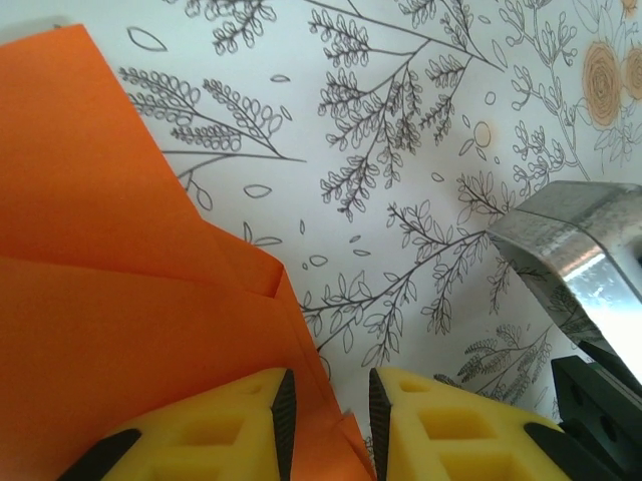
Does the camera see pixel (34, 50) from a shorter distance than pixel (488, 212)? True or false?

true

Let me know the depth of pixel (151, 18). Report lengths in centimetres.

I'd estimate 7.7 cm.

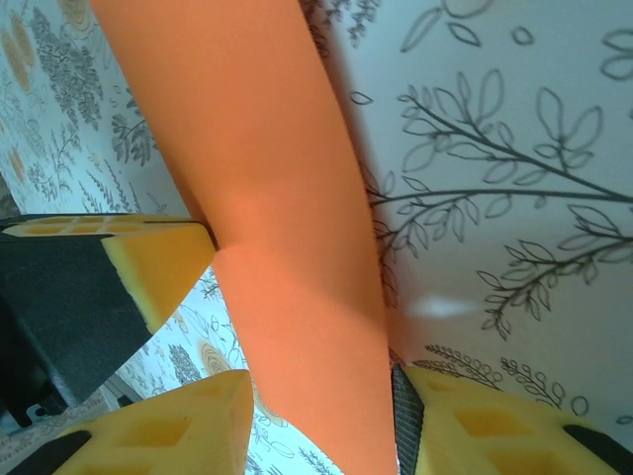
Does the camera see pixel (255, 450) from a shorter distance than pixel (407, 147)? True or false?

false

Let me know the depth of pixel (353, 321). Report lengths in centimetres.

I'd estimate 10.8 cm.

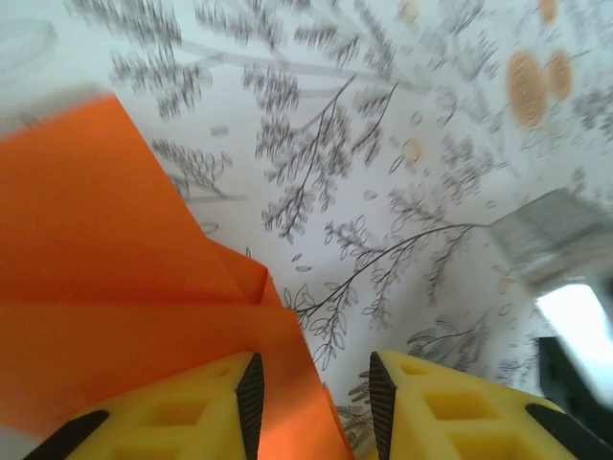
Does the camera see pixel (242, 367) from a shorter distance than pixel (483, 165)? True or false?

true

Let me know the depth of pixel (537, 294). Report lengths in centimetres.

I'd estimate 7.8 cm.

